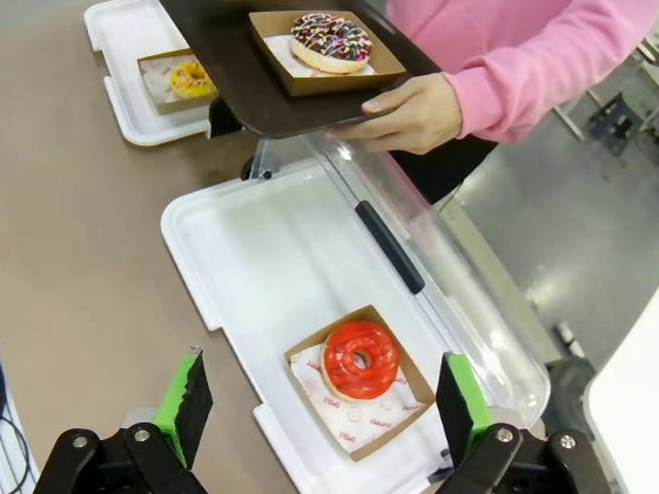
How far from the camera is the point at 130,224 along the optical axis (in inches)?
20.23

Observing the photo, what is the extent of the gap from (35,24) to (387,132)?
2.688 ft

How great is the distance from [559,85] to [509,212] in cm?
180.1

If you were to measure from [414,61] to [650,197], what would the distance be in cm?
339.7

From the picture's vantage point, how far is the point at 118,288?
46.8cm

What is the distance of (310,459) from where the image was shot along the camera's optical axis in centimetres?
42.2

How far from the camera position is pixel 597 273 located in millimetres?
2095

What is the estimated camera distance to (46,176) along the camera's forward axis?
1.674 ft

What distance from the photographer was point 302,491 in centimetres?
39.4

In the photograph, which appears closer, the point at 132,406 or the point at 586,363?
the point at 132,406

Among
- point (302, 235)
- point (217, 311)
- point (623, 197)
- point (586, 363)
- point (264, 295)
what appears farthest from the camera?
point (623, 197)

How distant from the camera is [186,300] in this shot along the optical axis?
48.5 cm

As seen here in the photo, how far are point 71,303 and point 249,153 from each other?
1.101ft

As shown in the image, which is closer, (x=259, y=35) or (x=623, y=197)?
(x=259, y=35)

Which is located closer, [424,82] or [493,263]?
[424,82]

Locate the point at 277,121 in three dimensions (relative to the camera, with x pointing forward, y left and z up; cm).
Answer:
(36.7, 4.6, 11.2)

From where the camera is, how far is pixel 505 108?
418 millimetres

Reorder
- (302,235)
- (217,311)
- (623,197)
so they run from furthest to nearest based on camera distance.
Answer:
(623,197)
(302,235)
(217,311)

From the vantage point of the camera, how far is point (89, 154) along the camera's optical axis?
548mm

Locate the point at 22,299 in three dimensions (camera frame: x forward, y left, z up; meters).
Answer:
(0.422, 0.373, -0.065)

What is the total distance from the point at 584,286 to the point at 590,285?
0.060 m

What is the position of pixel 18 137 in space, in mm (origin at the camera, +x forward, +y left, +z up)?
(527, 487, 172)

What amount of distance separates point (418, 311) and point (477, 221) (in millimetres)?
1588
